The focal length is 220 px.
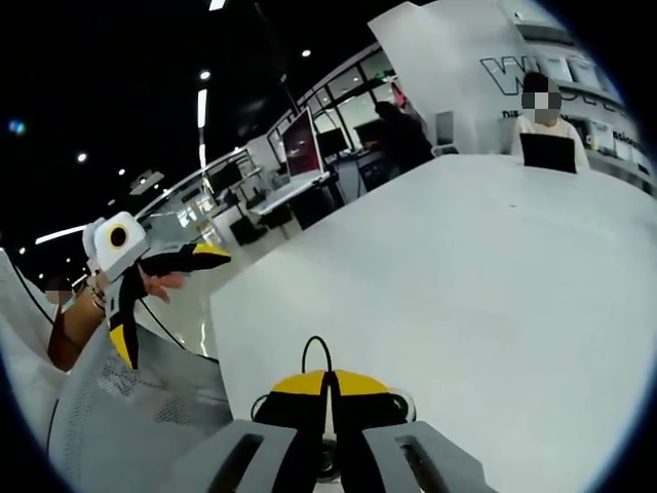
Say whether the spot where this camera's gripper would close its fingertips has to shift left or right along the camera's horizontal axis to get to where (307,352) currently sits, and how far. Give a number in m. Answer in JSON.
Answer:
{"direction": "left", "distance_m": 0.031}

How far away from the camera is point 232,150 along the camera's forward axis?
15.556ft

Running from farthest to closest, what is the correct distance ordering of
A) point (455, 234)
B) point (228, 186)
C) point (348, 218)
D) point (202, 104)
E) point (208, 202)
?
point (208, 202) > point (228, 186) > point (202, 104) > point (348, 218) > point (455, 234)

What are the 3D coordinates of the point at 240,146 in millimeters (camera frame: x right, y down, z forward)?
(-2358, -3102, 4788)

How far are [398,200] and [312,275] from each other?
0.33 meters

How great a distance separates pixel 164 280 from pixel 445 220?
48.8 cm

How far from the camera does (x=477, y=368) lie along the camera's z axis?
0.15m

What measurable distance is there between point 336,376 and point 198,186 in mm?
5958

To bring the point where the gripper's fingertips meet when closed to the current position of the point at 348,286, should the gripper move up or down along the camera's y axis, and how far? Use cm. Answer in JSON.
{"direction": "up", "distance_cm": 2.8}

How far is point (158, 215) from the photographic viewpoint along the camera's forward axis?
4.19 meters

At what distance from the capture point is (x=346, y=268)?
372mm

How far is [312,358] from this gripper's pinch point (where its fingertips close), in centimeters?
12.3

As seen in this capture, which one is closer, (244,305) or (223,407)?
(223,407)

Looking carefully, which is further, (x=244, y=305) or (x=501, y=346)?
(x=244, y=305)

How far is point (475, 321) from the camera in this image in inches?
7.33

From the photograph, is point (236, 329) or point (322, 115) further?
point (322, 115)

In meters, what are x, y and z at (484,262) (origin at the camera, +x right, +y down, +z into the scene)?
(0.214, -0.002, 0.247)

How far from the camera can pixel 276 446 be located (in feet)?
0.14

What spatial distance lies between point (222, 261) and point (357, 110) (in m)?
3.92

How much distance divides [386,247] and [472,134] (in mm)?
2214

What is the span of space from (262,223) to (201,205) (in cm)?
228.3

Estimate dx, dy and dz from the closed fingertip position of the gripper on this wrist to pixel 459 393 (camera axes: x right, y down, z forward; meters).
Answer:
(0.106, 0.049, 0.011)

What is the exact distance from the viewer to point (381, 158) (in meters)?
1.95

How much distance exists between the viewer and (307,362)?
0.23 metres

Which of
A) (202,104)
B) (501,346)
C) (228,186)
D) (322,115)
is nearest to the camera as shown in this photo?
(501,346)

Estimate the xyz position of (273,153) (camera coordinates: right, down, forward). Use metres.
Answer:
(-1.504, -2.938, 5.125)

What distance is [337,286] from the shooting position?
0.34 m
